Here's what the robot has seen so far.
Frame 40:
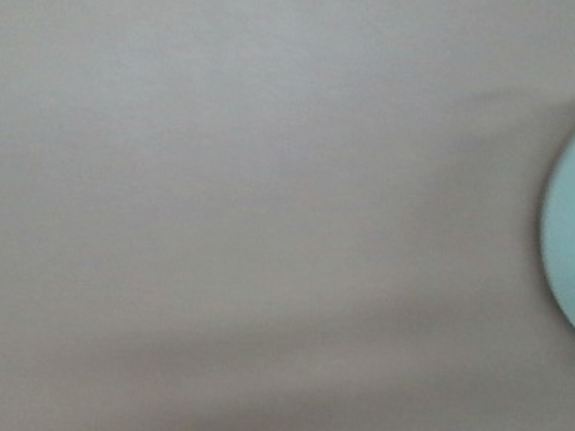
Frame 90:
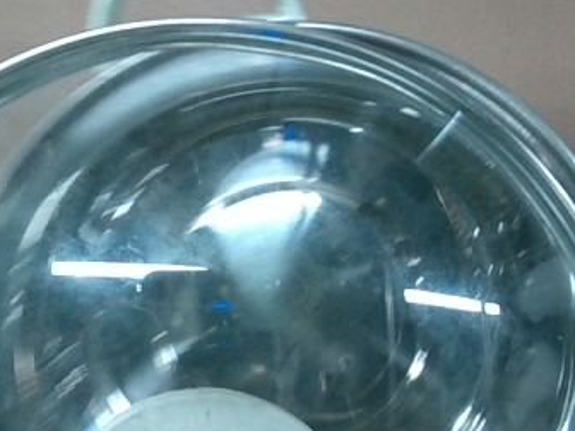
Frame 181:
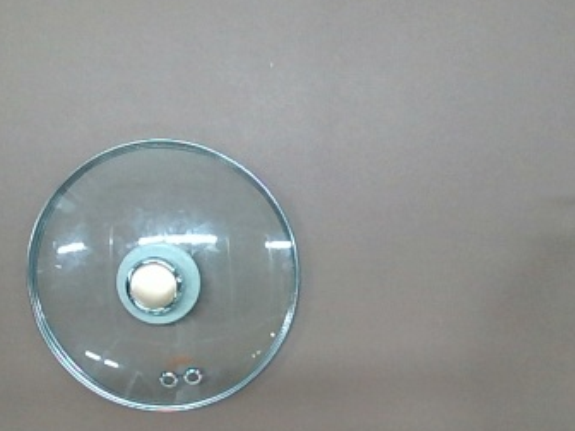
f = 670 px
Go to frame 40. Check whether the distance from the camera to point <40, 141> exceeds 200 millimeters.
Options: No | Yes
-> Yes
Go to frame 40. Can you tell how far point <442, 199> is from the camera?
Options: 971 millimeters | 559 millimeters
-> 559 millimeters
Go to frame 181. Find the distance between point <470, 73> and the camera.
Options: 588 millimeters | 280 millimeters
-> 588 millimeters
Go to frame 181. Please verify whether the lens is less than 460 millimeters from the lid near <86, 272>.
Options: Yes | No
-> No
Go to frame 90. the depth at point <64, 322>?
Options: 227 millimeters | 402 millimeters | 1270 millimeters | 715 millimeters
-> 227 millimeters
